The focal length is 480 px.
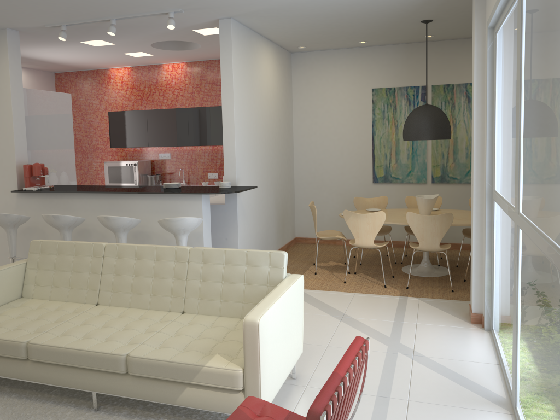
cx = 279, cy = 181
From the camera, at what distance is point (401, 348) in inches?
158

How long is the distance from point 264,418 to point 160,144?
671 cm

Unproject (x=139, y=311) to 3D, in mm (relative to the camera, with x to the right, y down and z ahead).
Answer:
(-1086, 1007, 3749)

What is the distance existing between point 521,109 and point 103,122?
8.05 metres

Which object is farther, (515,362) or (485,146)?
(485,146)

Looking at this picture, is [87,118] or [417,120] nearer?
[417,120]

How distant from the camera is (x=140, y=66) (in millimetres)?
8911

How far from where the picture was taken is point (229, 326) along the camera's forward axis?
3.43m

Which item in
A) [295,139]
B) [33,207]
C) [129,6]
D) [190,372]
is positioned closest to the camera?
[190,372]

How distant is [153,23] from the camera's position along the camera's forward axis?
588 cm

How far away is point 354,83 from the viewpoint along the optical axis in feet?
25.4

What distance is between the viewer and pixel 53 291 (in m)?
4.08

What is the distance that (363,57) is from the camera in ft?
25.1

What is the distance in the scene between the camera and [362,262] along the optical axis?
22.6 feet

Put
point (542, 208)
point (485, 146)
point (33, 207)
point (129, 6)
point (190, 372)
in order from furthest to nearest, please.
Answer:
1. point (33, 207)
2. point (129, 6)
3. point (485, 146)
4. point (190, 372)
5. point (542, 208)

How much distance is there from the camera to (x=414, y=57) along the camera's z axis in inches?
293

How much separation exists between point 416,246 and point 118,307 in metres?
3.49

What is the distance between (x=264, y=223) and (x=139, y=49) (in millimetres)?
3321

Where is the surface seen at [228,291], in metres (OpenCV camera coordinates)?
(-0.38, 0.82, 3.61)

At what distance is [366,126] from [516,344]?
5120 mm

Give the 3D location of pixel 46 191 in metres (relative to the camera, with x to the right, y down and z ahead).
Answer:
(-2.80, 0.12, 5.80)

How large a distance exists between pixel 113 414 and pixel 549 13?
334cm

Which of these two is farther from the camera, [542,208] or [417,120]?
[417,120]
